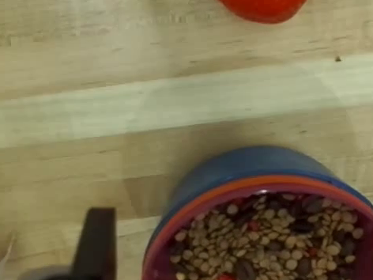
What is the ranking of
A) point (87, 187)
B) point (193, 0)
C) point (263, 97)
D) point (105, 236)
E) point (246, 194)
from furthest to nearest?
point (87, 187)
point (263, 97)
point (193, 0)
point (246, 194)
point (105, 236)

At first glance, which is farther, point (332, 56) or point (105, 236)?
point (332, 56)

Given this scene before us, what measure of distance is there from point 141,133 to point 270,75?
7.0cm

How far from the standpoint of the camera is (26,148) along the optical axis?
29.7 cm

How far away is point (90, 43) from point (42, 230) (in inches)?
4.44

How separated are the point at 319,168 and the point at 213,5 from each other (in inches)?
3.54

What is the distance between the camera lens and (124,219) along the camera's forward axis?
31.8cm

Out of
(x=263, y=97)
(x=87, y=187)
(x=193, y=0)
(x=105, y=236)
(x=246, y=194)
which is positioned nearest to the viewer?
(x=105, y=236)

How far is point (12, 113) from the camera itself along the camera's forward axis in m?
0.29

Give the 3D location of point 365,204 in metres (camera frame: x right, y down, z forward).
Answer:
(0.076, 0.027, 0.246)

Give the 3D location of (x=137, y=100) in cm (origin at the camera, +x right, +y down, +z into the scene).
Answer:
(-2.4, -1.9, 28.6)

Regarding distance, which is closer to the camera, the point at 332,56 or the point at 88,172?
the point at 332,56

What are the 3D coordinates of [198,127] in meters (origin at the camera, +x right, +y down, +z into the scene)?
(0.006, -0.006, 0.293)

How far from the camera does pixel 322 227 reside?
28.3 cm

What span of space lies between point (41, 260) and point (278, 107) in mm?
160

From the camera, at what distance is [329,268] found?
0.953ft

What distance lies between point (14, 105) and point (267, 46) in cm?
12.6

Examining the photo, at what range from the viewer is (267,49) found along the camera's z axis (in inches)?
10.85

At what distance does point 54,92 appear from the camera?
0.28m

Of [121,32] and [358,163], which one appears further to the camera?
[358,163]

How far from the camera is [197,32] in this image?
272mm

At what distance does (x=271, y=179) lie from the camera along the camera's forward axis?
0.24m

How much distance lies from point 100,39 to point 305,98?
0.337 ft
